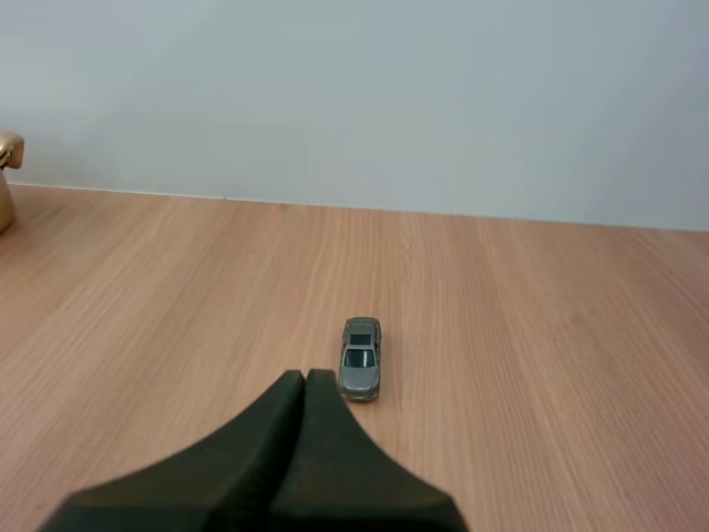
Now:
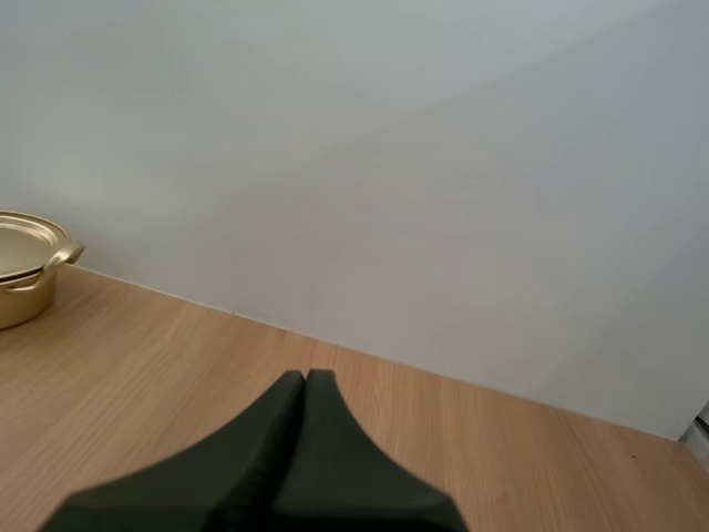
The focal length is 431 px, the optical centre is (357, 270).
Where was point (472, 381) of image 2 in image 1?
[512, 216]
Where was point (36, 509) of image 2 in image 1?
[26, 412]
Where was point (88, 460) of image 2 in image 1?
[79, 357]
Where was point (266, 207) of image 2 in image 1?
[225, 47]
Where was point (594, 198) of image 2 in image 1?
out of view
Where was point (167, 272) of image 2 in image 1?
[138, 165]
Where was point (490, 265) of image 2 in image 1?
[513, 55]
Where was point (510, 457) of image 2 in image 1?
[574, 278]
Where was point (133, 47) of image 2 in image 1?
out of view
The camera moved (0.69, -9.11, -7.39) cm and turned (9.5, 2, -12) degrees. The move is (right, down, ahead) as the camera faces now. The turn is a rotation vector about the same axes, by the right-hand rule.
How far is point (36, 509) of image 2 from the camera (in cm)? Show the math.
Same point in image 1: (26, 412)
Lens distortion: small
Without the rotation = (26, 412) rotated by (-9.5, -2, 12) degrees = (-52, 419)
Shift in y = 419 − 509 = -90 px
Pixels from centre = 419 − 270 = 149 px
Depth = (focal length × move down − pixels from centre × move ahead) ÷ shift = (431 × (-9.11) − 149 × (-7.39)) ÷ (-90) = (-3926.41 − (-1101.11)) ÷ (-90) = -2825.3 ÷ (-90) = 31.4 cm
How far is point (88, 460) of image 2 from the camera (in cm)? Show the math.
Same point in image 1: (79, 357)
Lens distortion: small
Without the rotation = (79, 357) rotated by (-9.5, -2, 12) degrees = (26, 371)
Shift in y = 371 − 460 = -89 px
Pixels from centre = 371 − 270 = 101 px
Depth = (focal length × move down − pixels from centre × move ahead) ÷ shift = (431 × (-9.11) − 101 × (-7.39)) ÷ (-89) = (-3926.41 − (-746.39)) ÷ (-89) = -3180.02 ÷ (-89) = 35.7 cm
